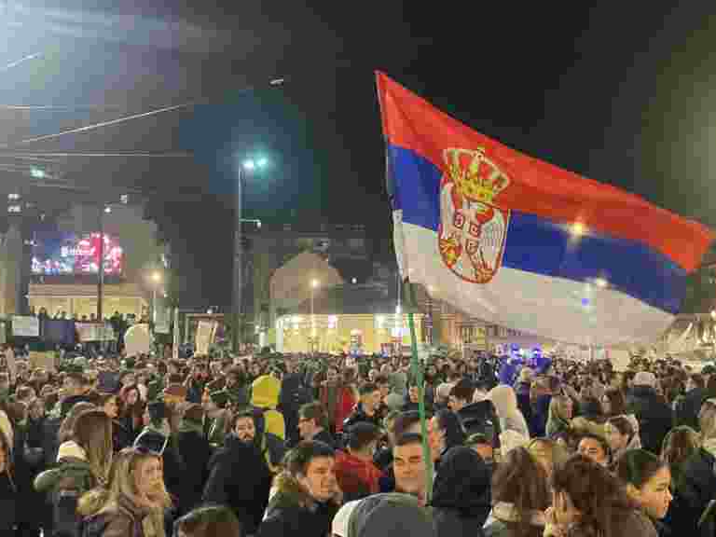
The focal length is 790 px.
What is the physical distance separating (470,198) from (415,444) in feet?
6.47

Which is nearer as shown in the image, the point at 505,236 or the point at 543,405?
the point at 505,236

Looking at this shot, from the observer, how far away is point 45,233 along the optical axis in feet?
258

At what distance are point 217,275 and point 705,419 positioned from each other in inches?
2950

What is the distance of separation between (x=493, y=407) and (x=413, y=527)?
4.80 metres

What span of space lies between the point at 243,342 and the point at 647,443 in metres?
55.7

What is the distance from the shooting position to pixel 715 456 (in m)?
5.64

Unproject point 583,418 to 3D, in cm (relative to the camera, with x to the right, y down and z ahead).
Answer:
(208, 138, 721)

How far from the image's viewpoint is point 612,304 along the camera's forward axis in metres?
5.97

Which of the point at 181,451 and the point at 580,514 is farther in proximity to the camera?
the point at 181,451

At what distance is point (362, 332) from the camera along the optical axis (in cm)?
7979

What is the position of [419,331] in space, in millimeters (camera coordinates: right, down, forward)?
(5870, 5939, 74331)

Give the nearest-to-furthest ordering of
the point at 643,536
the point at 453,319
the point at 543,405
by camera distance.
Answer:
the point at 643,536
the point at 543,405
the point at 453,319

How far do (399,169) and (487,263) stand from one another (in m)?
0.95

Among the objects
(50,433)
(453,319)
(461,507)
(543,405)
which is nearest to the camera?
(461,507)

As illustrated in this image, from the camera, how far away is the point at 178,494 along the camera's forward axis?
6719mm

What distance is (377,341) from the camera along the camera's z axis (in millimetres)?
79421

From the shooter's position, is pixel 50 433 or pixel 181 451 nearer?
pixel 181 451

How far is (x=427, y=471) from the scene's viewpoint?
172 inches

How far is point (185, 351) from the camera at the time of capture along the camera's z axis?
3089 cm

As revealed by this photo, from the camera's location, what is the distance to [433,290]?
5.39 m

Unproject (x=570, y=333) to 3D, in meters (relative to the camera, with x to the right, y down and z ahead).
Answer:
(1.58, 0.48, 5.83)

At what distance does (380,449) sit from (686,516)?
2555 millimetres
